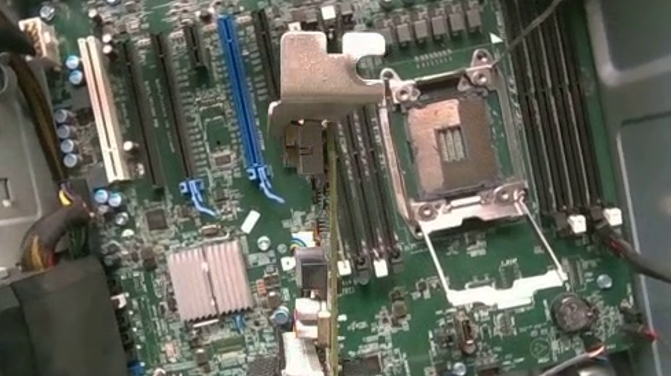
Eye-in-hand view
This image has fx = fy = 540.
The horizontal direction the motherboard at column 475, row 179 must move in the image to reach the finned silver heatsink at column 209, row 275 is left.
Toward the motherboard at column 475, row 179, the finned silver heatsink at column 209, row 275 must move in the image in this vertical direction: up.
